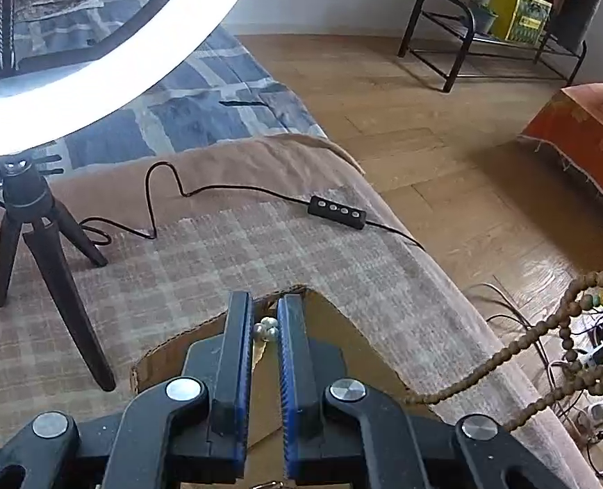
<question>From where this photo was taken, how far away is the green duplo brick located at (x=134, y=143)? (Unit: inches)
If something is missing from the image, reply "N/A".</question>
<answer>N/A</answer>
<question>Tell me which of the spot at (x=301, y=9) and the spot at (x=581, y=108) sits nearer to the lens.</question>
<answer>the spot at (x=581, y=108)</answer>
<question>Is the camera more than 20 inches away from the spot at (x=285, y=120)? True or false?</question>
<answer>true</answer>
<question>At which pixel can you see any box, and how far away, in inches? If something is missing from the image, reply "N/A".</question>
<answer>(x=157, y=359), 11.3 inches</answer>
